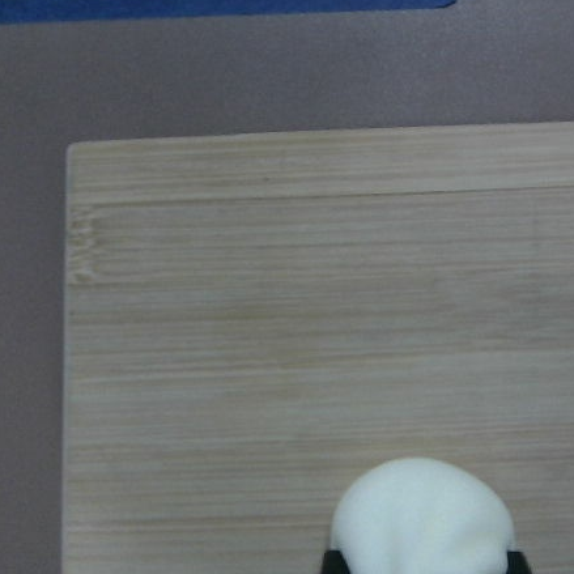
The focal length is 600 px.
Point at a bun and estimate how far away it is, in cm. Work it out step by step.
Position in the image: (424, 522)
Opposite edges: (334, 515), (510, 515)
Size in the image = 510 - 334 = 176 px
Actual size ~ 4.6 cm
Distance = focal length * actual size / size in the image = 600 * 4.6 / 176 = 15.7 cm
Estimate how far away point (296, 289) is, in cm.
17.0
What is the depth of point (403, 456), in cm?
16.5
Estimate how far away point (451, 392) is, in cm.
16.7
